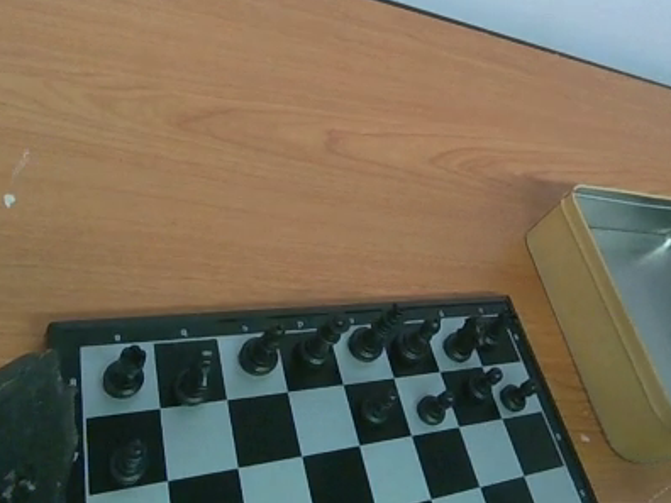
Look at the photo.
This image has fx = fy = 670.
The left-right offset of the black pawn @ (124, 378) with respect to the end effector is 4.4 inches to the left.
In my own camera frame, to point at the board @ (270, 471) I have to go down.
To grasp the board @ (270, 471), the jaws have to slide left.
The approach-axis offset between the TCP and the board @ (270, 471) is 5.6 inches.
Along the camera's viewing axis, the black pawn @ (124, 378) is 11.5 inches out.
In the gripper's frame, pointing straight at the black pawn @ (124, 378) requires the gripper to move down.
